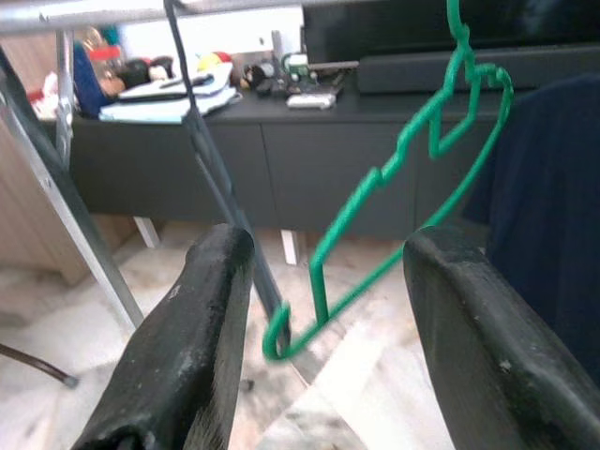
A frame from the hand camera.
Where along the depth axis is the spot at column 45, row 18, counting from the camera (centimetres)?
It's 29.4 cm away.

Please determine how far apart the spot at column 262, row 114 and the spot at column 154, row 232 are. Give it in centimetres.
That's roughly 79.0 cm.

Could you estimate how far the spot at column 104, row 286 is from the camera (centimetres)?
49.8 cm or so.

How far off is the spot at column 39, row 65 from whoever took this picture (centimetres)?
It's about 120.1 cm away.

